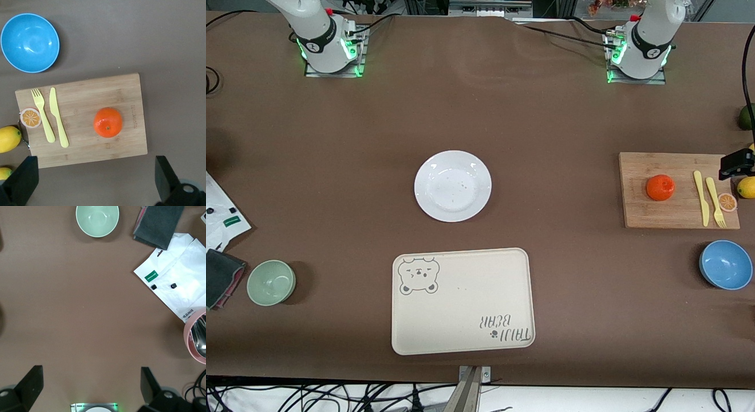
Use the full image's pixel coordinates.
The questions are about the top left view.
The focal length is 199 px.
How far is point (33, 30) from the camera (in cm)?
47.8
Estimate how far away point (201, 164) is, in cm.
59.4
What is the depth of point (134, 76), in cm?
51.7
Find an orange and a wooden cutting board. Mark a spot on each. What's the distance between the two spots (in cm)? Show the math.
Orange: pixel (108, 122), depth ≈ 48.4 cm
Wooden cutting board: pixel (92, 147), depth ≈ 56.1 cm
Gap across the image ≈ 9.5 cm
Depth gap = 56.1 - 48.4 = 7.7 cm
Straight-line distance = sqrt(gap across the image^2 + depth gap^2) = sqrt(9.5^2 + 7.7^2) = 12.2 cm
